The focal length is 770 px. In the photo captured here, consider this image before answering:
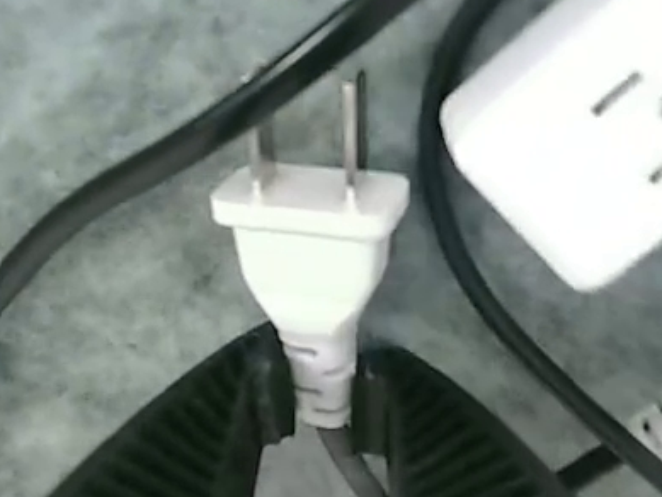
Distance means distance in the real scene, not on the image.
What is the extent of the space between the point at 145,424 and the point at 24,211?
0.157 feet

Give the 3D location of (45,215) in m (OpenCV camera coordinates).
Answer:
(-0.047, -0.006, 0.129)

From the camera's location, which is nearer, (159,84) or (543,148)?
(543,148)

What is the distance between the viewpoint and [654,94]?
0.300 feet

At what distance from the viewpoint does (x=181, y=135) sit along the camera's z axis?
0.118 meters

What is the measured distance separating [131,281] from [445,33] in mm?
68

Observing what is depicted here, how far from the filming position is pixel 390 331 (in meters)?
0.136

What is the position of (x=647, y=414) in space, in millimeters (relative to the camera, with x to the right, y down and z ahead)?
(58, 30, 139)

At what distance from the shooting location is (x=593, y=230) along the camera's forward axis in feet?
0.328

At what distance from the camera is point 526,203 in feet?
0.325

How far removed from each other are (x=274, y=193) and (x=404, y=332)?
0.044 meters

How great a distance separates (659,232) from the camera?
99 millimetres

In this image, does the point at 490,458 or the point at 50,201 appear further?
the point at 50,201

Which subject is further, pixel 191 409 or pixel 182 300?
pixel 182 300

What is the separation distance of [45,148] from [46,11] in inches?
0.86

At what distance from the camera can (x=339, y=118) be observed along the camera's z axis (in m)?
0.118

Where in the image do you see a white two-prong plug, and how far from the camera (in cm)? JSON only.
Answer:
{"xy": [313, 239], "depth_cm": 10.1}

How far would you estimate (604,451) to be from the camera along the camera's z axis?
0.454 ft
